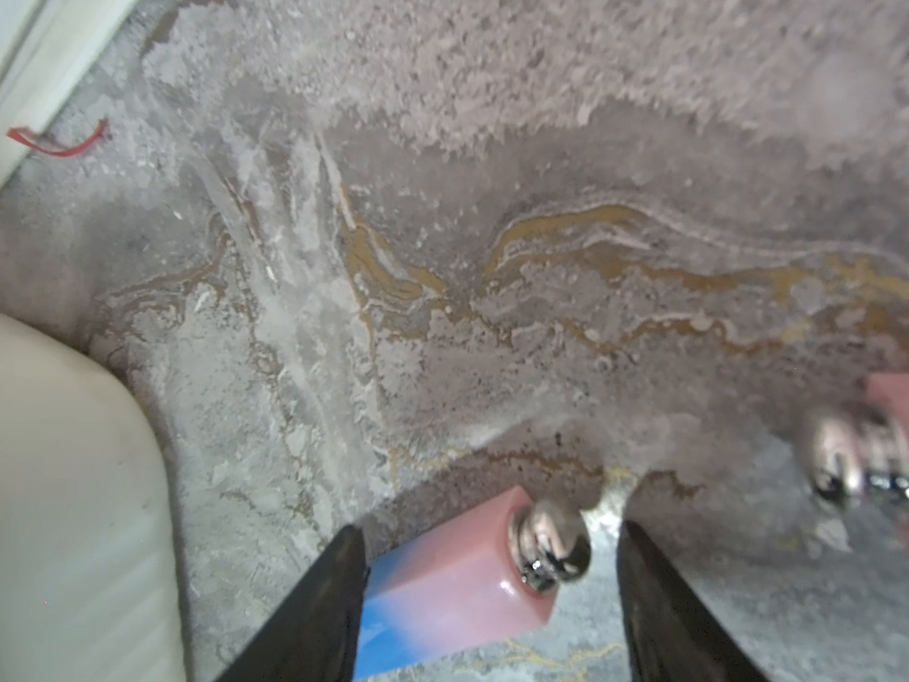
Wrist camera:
How far left or right of the fingertips is the lipstick at (467, 578) (m)? -> I'd say 0.006 metres left.
